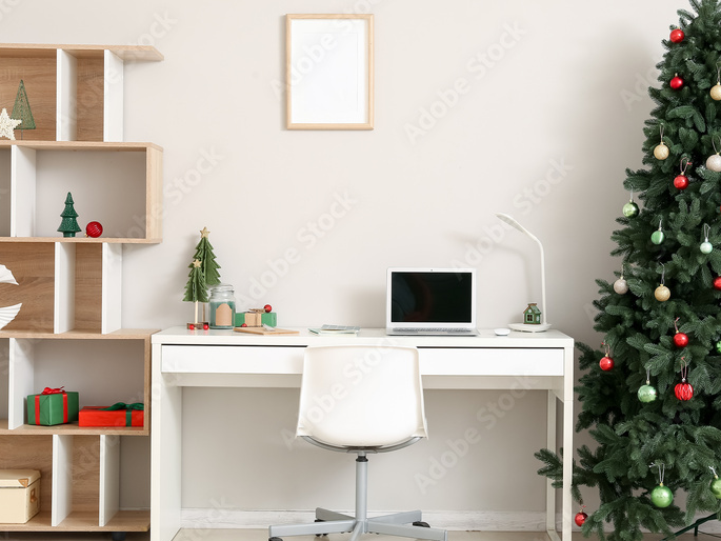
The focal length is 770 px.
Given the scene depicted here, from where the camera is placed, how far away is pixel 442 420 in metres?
3.16

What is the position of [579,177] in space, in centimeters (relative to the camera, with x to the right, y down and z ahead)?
(90, -38, 311)

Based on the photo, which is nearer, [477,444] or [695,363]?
[695,363]

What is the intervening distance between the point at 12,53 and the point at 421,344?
196 cm

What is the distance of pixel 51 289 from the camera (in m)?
3.18

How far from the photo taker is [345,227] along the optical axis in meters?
3.16

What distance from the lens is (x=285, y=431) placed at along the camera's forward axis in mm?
3202

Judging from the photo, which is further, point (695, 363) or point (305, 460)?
point (305, 460)

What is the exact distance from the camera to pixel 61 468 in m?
3.01

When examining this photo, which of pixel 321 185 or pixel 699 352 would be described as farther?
pixel 321 185

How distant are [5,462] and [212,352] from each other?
1.12 m

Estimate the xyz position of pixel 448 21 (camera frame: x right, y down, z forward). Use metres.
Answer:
(0.36, -1.01, 3.10)

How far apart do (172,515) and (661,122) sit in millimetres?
2339

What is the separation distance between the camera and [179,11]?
316 cm

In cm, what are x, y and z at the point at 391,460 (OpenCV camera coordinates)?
(13, 78, 319)

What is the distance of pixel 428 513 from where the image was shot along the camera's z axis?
317cm

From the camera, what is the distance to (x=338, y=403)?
264cm

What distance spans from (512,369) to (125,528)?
1564mm

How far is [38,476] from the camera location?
3.14 m

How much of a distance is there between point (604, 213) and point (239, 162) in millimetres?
1510

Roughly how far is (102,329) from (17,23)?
1313 millimetres
